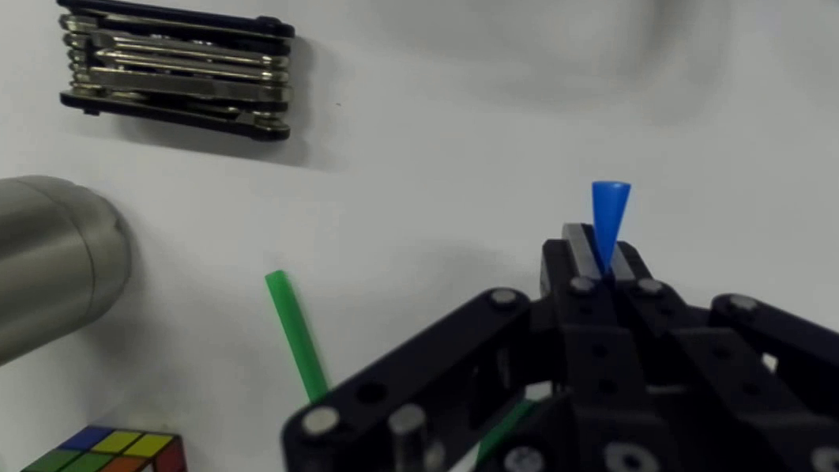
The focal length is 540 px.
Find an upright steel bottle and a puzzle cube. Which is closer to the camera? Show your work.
Upright steel bottle: pixel (40, 263), depth ≈ 20.1 cm
Puzzle cube: pixel (118, 462), depth ≈ 24.4 cm
Compare the depths: 20.1 < 24.4
Closer to the camera: upright steel bottle
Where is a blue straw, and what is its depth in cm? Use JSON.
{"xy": [609, 200], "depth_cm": 14.9}
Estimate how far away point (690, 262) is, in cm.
20.7
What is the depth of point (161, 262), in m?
0.246
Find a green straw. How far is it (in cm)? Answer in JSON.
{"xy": [297, 335], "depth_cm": 23.7}
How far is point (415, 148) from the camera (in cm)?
21.6
